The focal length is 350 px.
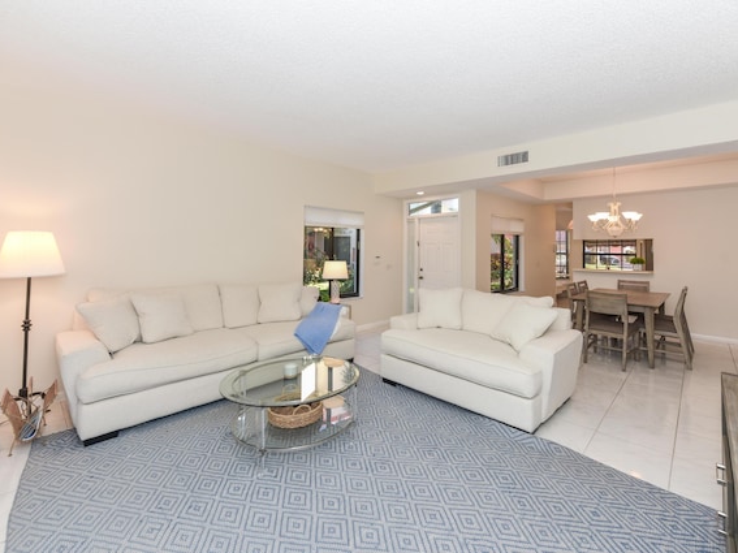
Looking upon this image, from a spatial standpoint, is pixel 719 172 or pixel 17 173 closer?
pixel 17 173

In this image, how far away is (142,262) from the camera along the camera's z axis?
3.68 metres

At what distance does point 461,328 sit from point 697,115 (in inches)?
111

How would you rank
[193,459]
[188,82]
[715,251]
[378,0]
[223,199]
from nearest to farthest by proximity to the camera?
[378,0] < [193,459] < [188,82] < [223,199] < [715,251]

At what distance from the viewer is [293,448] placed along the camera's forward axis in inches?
88.4

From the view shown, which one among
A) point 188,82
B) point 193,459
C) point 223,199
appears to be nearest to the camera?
point 193,459

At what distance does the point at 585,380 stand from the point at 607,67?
285 cm

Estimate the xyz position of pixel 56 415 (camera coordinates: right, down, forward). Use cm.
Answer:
(-249, 112, 292)

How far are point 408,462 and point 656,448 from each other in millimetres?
1721

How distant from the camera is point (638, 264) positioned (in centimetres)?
573

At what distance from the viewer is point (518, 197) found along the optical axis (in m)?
6.26

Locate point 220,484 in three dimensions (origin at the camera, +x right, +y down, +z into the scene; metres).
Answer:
(-0.84, 1.19, 2.04)

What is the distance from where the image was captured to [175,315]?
330 cm

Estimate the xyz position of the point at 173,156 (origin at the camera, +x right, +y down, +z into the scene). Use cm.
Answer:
(-207, -128, 383)

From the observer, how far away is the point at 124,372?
255cm

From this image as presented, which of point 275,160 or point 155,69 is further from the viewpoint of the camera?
point 275,160

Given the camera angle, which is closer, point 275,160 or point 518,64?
point 518,64

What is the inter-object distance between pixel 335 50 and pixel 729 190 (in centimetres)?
616

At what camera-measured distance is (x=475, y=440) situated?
8.04 ft

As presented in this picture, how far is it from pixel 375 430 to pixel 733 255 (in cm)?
601

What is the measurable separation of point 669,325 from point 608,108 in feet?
9.07

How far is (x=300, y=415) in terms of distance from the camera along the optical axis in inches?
92.3

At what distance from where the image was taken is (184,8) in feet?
6.36
